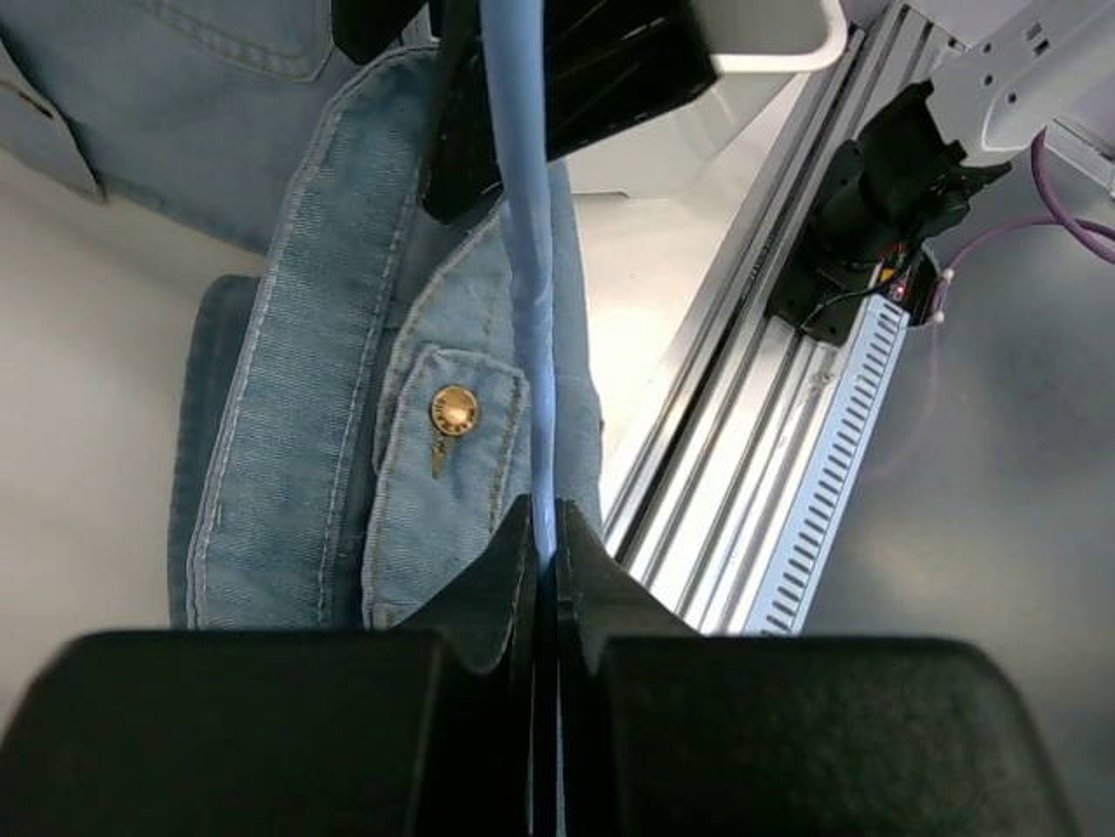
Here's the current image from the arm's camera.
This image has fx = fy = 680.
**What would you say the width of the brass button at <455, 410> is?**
0.015 m.

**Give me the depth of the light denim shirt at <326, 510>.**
0.209 m.

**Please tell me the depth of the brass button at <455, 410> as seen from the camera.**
0.218 m.

